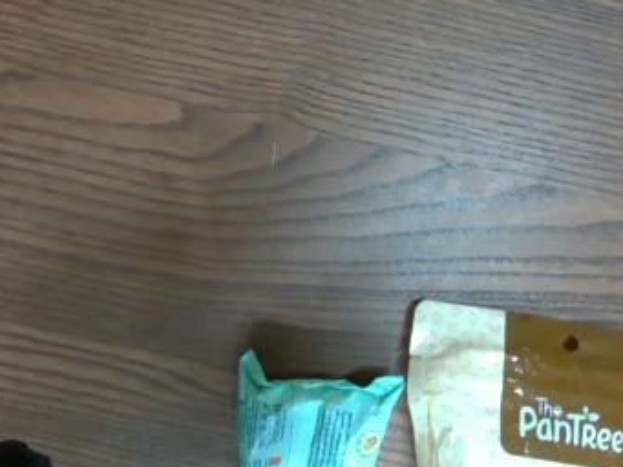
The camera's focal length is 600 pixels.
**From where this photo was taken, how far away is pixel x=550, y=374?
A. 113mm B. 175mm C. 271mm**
C

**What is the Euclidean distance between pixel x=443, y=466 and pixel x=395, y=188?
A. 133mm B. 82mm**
A

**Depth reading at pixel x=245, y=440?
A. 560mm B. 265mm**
B

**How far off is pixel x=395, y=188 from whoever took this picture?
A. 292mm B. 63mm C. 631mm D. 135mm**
A

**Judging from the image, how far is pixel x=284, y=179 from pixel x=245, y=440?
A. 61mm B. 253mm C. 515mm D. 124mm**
D

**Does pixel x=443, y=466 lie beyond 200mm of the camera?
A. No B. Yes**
B

